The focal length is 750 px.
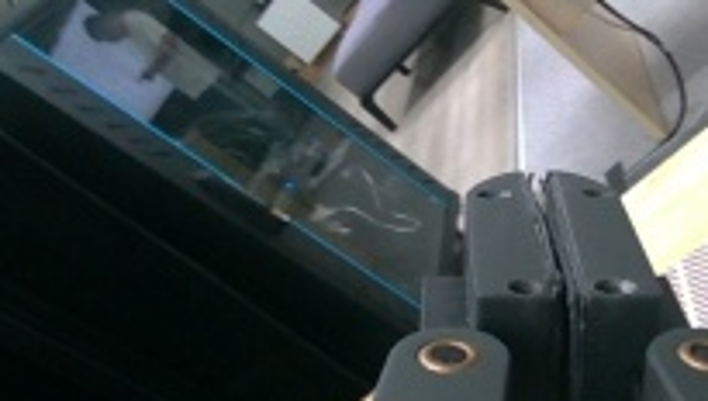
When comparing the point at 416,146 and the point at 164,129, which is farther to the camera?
the point at 416,146

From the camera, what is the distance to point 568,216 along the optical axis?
0.305 feet

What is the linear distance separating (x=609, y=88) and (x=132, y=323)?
102.7 centimetres

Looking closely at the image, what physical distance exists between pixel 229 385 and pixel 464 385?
4.990 ft

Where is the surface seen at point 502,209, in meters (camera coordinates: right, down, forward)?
(0.020, 0.001, 0.100)

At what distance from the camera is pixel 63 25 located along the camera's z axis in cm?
153.2

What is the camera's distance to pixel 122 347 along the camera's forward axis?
4.976ft

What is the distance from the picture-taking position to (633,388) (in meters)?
0.076

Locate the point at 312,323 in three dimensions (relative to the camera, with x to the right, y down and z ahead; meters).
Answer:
(-0.074, 0.239, 1.501)

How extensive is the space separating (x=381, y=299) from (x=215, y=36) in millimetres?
753

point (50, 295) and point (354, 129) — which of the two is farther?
point (354, 129)

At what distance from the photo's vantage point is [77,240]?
4.582ft

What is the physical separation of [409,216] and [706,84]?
79.7cm

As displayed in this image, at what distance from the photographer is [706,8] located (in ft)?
5.391

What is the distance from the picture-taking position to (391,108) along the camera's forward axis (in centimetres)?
363.8

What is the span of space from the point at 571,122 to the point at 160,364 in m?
1.144

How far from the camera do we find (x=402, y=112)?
346.0 centimetres

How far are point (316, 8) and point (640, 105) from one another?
3642mm

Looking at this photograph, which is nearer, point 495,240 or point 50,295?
point 495,240

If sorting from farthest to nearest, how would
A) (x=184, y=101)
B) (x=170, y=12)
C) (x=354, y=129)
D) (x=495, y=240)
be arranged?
(x=354, y=129) > (x=170, y=12) > (x=184, y=101) > (x=495, y=240)

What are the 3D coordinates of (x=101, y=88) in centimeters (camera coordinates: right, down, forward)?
(-46.2, -21.1, 149.5)

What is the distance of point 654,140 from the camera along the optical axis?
4.981 ft

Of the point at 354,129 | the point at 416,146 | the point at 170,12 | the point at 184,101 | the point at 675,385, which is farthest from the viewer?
the point at 416,146
